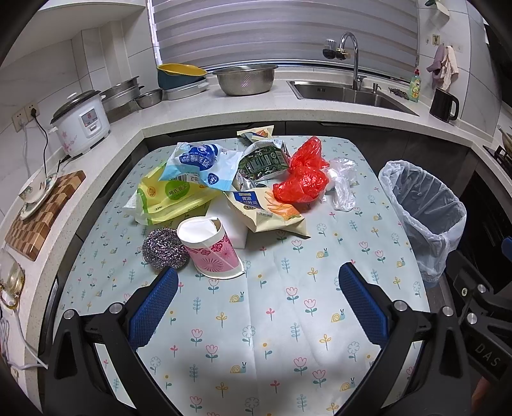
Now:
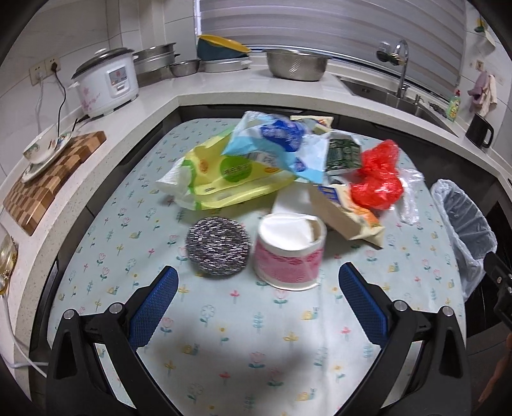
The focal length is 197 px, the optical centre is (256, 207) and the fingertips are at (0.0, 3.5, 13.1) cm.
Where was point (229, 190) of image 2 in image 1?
[173, 206]
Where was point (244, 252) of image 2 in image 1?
[183, 251]
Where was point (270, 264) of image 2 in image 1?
[194, 257]
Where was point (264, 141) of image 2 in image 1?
[185, 166]
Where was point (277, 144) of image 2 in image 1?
[195, 166]
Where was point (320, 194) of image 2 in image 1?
[229, 198]
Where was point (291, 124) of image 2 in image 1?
[204, 148]
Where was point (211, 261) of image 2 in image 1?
[159, 260]
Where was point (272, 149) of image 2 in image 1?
[193, 170]
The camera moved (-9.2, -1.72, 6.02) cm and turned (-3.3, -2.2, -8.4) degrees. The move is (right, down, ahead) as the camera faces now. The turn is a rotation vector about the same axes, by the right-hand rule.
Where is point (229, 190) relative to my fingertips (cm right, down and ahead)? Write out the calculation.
Same point in image 1: (173, 206)
Lens distortion: too large to triangulate
Depth: about 25.7 cm
Right of the camera = (x - centre x) * depth / focal length = (229 - 256) * 25.7 / 197 = -3.5 cm
Down from the camera = (y - centre y) * depth / focal length = (190 - 207) * 25.7 / 197 = -2.2 cm
From the fingertips = (right, down, depth) - fingertips = (-3.5, -2.2, 25.7) - (0.0, 3.5, 13.1) = (-3.5, -5.7, 12.6) cm
Between the fingers? no
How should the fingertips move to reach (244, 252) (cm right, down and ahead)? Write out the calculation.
Same point in image 1: (183, 251)
Lens distortion: too large to triangulate
Depth: about 21.4 cm
Right of the camera = (x - centre x) * depth / focal length = (244 - 256) * 21.4 / 197 = -1.3 cm
Down from the camera = (y - centre y) * depth / focal length = (252 - 207) * 21.4 / 197 = 4.9 cm
From the fingertips = (right, down, depth) - fingertips = (-1.3, 4.9, 21.4) - (0.0, 3.5, 13.1) = (-1.3, 1.4, 8.3) cm
Between the fingers? no
